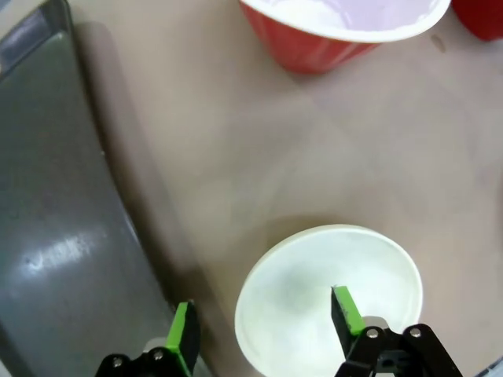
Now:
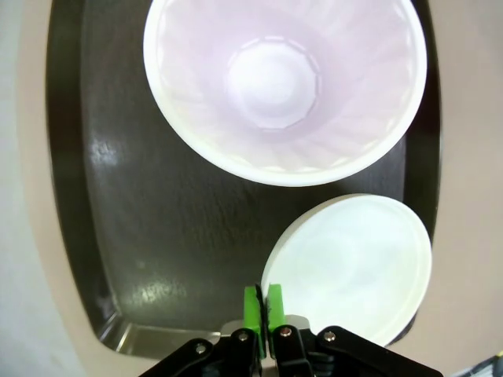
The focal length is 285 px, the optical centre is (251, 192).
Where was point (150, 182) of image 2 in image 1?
[16, 306]
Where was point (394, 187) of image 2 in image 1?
[145, 280]
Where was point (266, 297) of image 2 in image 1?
on the gripper
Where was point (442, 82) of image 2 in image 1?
[155, 146]
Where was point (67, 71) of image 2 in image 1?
out of view
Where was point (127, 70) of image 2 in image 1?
out of view
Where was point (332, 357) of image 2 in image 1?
on the gripper
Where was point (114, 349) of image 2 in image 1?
out of view
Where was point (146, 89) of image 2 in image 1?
out of view
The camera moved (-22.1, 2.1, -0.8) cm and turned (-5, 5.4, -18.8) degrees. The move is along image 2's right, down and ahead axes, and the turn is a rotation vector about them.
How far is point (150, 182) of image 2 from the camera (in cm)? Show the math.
In image 1: (16, 306)
Lens distortion: too large to triangulate
Estimated depth ≈ 20.0 cm
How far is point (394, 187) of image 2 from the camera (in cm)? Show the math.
In image 1: (145, 280)
Lens distortion: too large to triangulate
Estimated depth ≈ 20.0 cm
